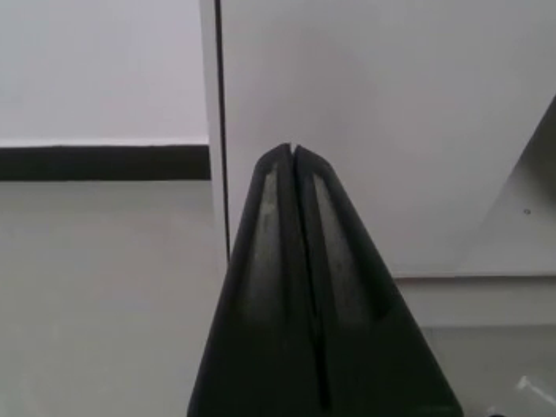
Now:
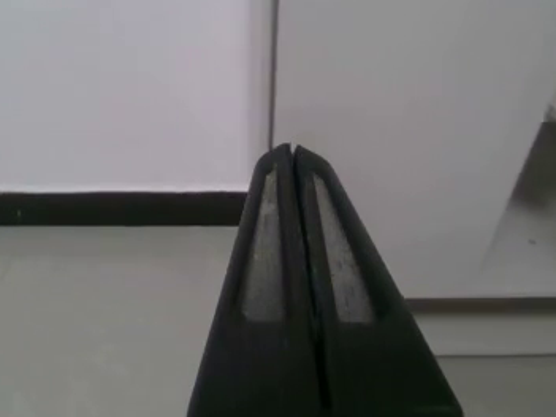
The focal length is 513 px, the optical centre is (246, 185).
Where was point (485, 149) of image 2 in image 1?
[477, 128]
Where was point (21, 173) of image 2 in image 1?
out of view
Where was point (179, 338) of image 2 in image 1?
[138, 309]
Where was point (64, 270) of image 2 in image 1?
[15, 233]
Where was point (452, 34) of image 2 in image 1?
out of view
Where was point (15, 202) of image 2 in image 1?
out of view
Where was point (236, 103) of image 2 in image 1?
[197, 49]
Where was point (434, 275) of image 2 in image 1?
[413, 257]
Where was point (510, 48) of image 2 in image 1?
[516, 6]
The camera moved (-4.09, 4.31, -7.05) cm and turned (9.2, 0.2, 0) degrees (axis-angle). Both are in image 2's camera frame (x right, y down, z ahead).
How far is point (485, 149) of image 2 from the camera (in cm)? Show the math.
Match in image 1: (477, 128)
Lens distortion: small
Corrected for the turn = (477, 128) rotated by (-9.2, -0.2, 0) degrees = (474, 211)
Shift in y = 211 − 149 = 62 px
Pixels from centre = 211 − 185 = 26 px
Depth = (focal length × move down − pixels from centre × move ahead) / shift = (513 × 4.31 − 26 × (-7.05)) / 62 = (2211.03 − (-183.3)) / 62 = 2394.33 / 62 = 38.6 cm
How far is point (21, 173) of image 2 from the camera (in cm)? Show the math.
Match in image 1: out of view, so can't triangulate
Depth ≈ 65.8 cm
